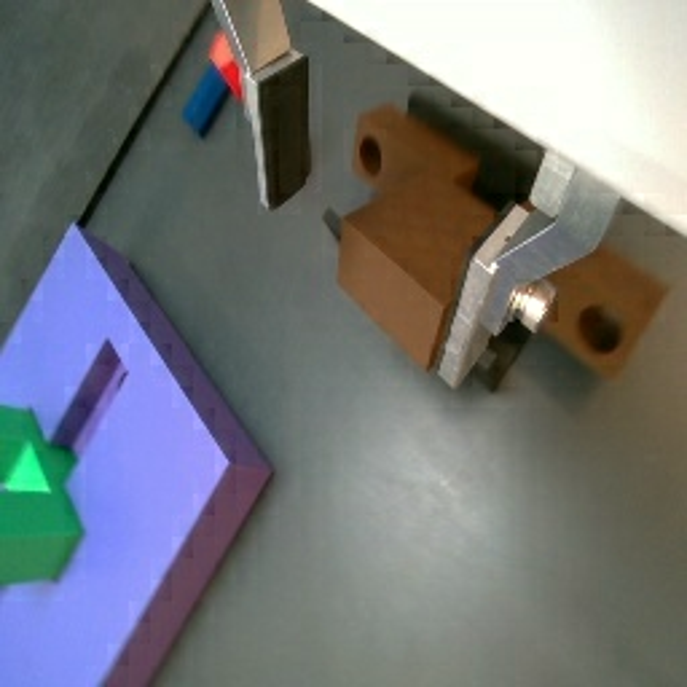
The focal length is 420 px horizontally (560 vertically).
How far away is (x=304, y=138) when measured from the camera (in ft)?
0.54

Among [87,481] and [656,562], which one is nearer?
[656,562]

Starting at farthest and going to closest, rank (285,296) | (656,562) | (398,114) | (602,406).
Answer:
(285,296)
(398,114)
(602,406)
(656,562)

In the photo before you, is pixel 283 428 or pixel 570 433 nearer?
pixel 570 433

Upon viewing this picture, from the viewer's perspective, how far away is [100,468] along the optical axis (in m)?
0.28

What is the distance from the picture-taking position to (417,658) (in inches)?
9.10

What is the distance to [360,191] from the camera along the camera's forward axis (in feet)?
1.01

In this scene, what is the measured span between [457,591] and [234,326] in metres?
0.21

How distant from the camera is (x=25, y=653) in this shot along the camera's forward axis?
27.2 cm

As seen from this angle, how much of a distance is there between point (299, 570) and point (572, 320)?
19.3cm

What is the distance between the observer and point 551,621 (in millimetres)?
211

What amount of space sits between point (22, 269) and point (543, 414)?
47.7cm

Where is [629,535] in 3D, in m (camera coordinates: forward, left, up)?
(0.206, -0.146, -0.070)

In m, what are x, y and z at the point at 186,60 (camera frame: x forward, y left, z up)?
(0.423, 0.151, 0.218)

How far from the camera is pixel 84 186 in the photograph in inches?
16.53

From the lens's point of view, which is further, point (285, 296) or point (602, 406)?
point (285, 296)

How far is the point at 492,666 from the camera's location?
0.712 ft

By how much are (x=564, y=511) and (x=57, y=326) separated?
36.5cm

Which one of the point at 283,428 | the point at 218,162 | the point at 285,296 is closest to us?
the point at 283,428

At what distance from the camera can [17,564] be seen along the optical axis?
0.813 ft

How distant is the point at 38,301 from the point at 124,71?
0.19m

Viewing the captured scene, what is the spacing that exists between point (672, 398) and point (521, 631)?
0.12m

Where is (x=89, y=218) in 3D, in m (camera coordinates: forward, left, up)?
(0.432, 0.255, 0.100)
